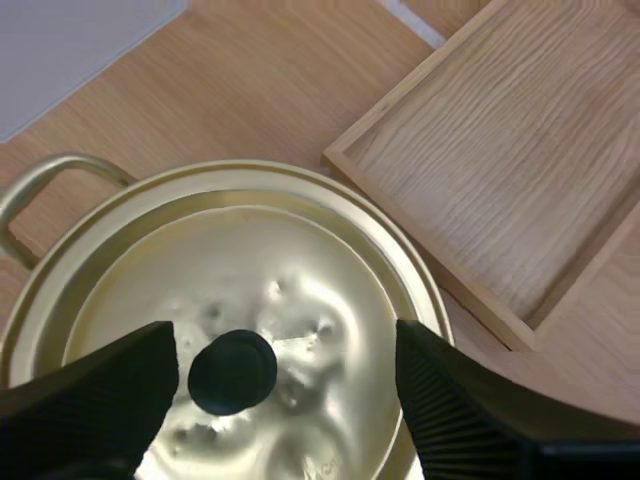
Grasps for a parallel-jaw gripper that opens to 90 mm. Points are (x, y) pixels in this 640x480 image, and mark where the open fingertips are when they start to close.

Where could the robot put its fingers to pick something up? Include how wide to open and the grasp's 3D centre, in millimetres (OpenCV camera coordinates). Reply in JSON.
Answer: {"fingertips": [[202, 315], [289, 418]], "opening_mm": 49, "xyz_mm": [-30, 46, 140]}

